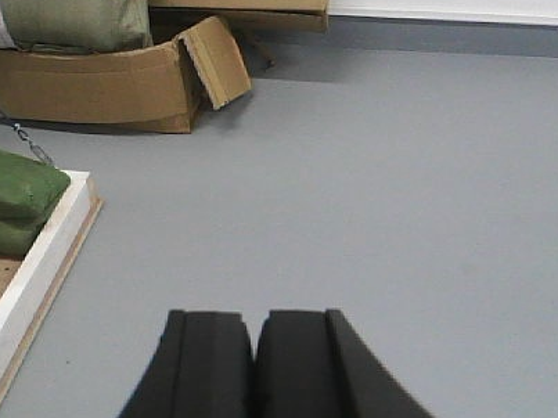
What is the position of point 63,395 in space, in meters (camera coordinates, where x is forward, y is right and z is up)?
(1.179, -0.369, -0.317)

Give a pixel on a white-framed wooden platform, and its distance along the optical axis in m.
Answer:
(18,296), 1.228 m

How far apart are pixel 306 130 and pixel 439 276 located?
597mm

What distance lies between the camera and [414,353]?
4.132ft

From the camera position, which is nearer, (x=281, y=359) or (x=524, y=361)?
(x=281, y=359)

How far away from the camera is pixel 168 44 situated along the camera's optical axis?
1.651 meters

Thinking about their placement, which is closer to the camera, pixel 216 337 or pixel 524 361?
pixel 216 337

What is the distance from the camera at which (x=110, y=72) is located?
1.648 m

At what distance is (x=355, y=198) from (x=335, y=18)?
78.8 cm

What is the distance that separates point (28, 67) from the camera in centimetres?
167.0

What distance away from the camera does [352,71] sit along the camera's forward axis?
2.088 m

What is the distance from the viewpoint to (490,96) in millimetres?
1974

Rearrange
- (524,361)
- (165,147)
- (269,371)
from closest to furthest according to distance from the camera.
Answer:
(269,371), (524,361), (165,147)

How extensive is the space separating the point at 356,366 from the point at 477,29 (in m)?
2.169

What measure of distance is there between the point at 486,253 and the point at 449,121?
1.714ft

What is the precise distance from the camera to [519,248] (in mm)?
1480

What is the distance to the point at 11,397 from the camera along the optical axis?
1.176m

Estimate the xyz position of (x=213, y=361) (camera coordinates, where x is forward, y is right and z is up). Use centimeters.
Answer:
(11.4, -1.1, -2.5)
